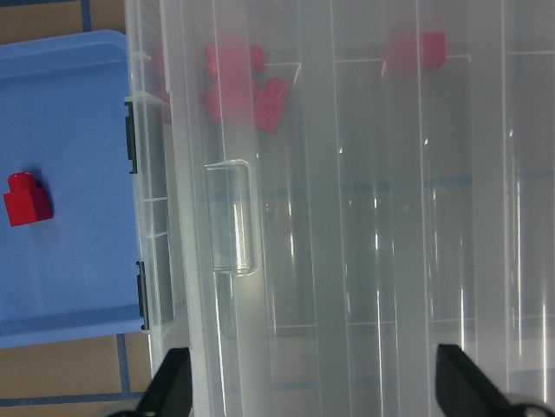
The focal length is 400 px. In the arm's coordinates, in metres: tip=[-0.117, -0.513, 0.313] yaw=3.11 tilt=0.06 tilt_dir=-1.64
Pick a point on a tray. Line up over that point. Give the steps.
Tray: at (70, 270)
Spot straight below the gripper: (292, 246)
Error right in the image ≈ -0.264 m
Error up in the image ≈ -0.022 m
Image right, in the arm's axes = (cos(yaw), sin(yaw)) = (cos(3.11), sin(3.11)) = (-1.000, 0.032)
Image up, in the arm's axes = (-sin(yaw), cos(yaw)) = (-0.032, -1.000)
Move = error right × image right + error up × image up = -0.264 × (-1.000, 0.032) + (-0.022) × (-0.032, -1.000) = (0.265, 0.014) m
Goal = tip + move = (-0.117, -0.513) + (0.265, 0.014) = (0.148, -0.499) m
Length of the move = √(0.265² + 0.014²) = 0.265 m
Lined up already (within 0.02 m)? 0.265 ≥ 0.02, so no
